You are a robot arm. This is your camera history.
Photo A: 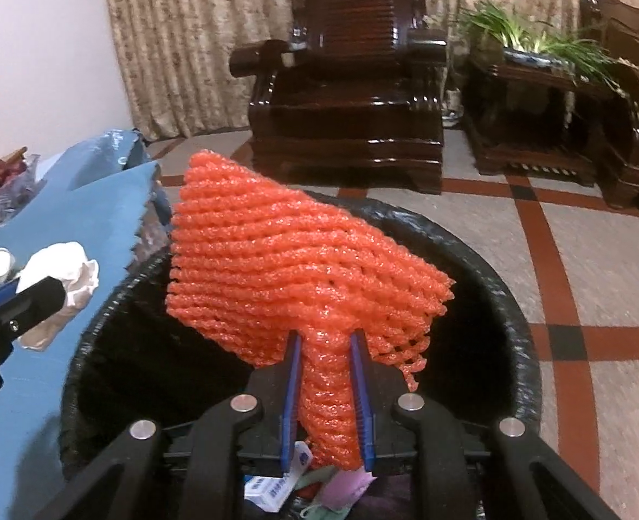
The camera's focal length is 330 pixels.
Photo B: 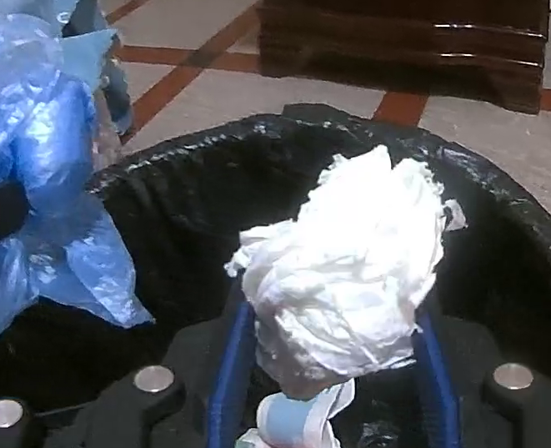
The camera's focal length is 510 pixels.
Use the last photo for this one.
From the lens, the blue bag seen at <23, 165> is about 6.4 inches away.
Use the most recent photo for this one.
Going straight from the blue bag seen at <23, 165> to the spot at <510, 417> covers 6.3 inches.
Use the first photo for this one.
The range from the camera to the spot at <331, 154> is 50.0 inches.
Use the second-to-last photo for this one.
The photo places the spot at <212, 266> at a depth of 5.6 inches.
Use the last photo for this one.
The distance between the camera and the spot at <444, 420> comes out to 2.9 inches.
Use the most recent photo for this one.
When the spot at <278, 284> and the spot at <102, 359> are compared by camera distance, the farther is the spot at <102, 359>.
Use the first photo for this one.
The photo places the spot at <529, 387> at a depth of 6.0 inches.
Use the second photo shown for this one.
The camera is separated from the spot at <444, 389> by 3.1 inches.
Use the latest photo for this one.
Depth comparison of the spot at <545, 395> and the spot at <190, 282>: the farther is the spot at <190, 282>.
